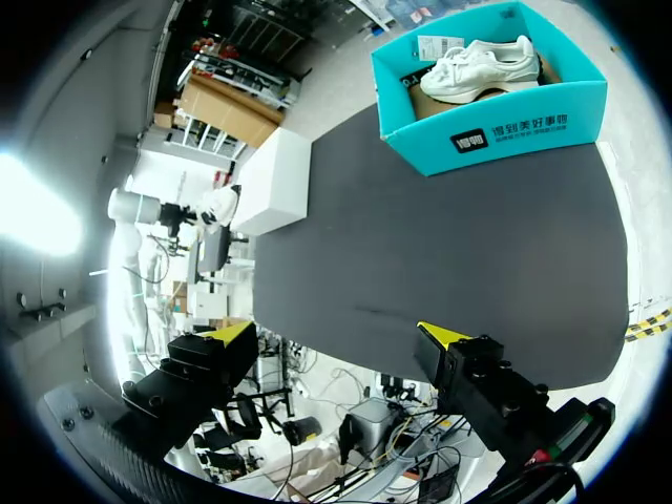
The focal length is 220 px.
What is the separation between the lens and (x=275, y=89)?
2.761 m

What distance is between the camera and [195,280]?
8.251 ft

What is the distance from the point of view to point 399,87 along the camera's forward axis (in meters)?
0.411

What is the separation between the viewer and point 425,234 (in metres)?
0.406

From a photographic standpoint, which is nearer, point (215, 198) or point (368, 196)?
point (368, 196)

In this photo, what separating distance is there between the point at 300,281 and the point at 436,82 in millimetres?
653

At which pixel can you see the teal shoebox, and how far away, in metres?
(494,105), 0.190 metres

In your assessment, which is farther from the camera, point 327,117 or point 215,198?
point 327,117

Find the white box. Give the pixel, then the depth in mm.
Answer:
[271,179], 624 mm

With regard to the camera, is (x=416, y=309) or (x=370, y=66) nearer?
(x=416, y=309)

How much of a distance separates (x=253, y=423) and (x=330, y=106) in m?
3.474

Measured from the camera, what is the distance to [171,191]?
366.3 cm

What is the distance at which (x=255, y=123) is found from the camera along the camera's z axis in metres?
2.900

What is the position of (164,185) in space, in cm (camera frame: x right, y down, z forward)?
(-369.0, -133.5, 353.9)

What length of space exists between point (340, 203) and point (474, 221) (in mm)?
355

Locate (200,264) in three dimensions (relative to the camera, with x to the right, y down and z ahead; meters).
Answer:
(-1.585, 0.185, 2.211)

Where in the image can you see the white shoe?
[478, 65]

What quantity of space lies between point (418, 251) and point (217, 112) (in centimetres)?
363.6

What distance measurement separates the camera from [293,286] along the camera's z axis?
70.7 cm

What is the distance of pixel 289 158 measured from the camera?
2.211 feet
